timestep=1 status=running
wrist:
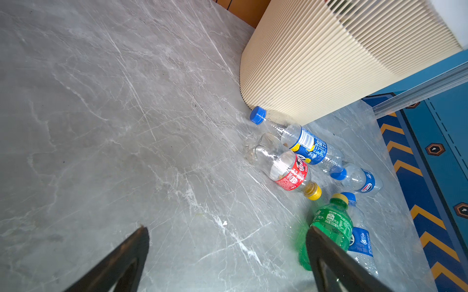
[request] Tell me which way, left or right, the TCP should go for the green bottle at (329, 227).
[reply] Right
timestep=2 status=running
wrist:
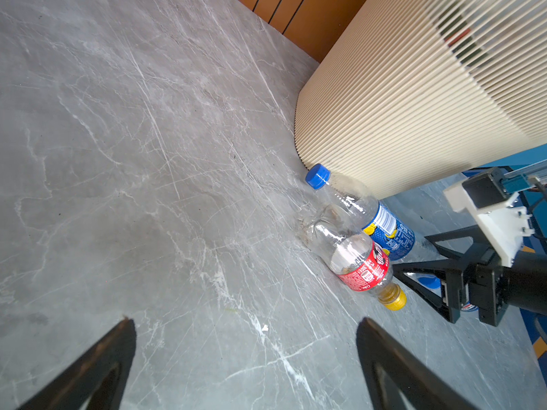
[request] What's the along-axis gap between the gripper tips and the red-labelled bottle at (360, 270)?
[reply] 6 inches
